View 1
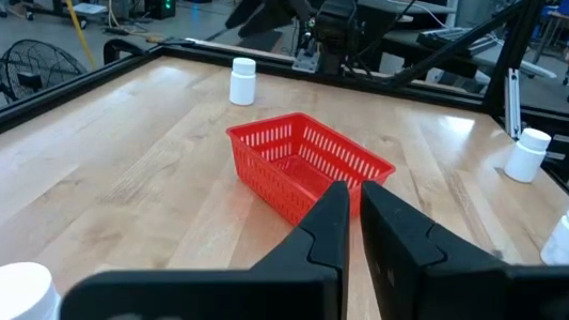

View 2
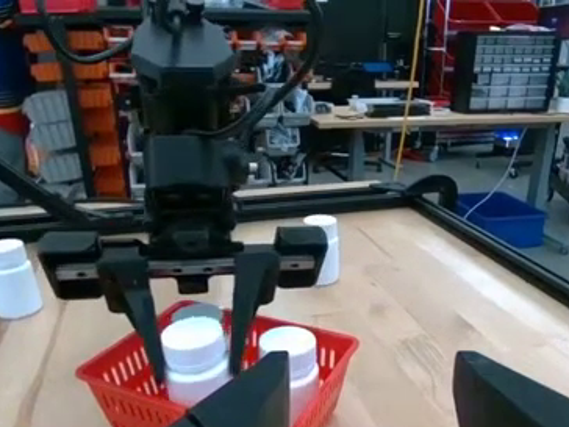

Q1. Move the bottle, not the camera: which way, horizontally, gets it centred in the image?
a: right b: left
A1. a

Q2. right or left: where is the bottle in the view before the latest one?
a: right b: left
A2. a

